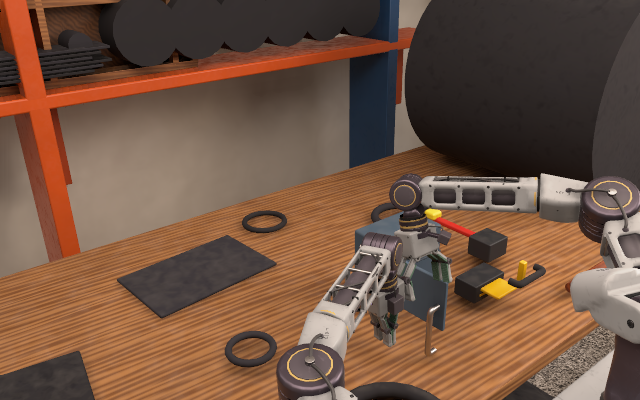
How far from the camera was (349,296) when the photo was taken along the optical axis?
1043 mm

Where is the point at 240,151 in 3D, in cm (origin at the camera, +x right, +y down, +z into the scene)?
(-52.6, -32.1, 379.4)

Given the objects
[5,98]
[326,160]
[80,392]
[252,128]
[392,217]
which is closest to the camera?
[80,392]

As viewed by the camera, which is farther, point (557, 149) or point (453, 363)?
point (557, 149)

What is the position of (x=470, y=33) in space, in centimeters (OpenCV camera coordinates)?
(61.2, -67.7, 233.4)

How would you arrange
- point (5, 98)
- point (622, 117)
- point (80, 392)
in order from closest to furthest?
point (80, 392) → point (622, 117) → point (5, 98)

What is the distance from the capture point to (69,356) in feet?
5.099

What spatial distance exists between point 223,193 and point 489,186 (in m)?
2.815

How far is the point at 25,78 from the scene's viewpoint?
2.245m

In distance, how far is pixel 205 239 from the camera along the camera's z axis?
7.157ft

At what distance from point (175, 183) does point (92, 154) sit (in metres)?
0.548

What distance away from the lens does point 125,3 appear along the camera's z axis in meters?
2.410

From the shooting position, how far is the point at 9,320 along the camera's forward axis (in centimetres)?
172.9

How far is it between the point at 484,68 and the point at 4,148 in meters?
2.347

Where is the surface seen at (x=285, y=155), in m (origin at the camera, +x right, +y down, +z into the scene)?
(-0.243, -0.313, 4.040)

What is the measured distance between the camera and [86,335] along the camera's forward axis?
1.656 metres

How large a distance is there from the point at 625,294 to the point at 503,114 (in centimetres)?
170.1

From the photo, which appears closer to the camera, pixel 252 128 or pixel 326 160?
pixel 252 128

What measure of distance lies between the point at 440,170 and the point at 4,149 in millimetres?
2187

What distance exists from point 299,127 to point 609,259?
309.3 centimetres

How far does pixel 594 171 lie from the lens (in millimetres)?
2068

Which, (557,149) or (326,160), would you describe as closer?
(557,149)

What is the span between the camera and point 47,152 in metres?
2.383
